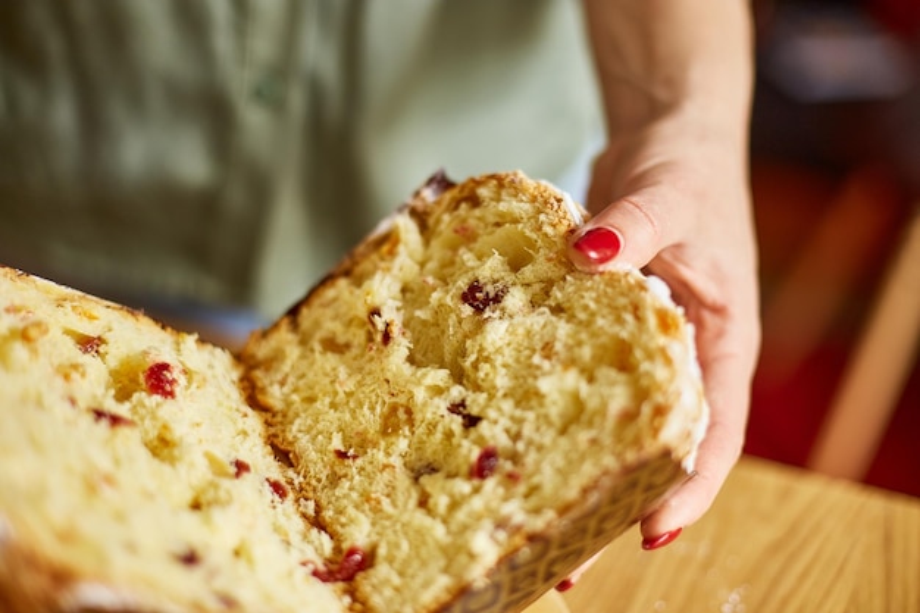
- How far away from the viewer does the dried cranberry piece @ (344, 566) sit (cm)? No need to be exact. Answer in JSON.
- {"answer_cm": 37}
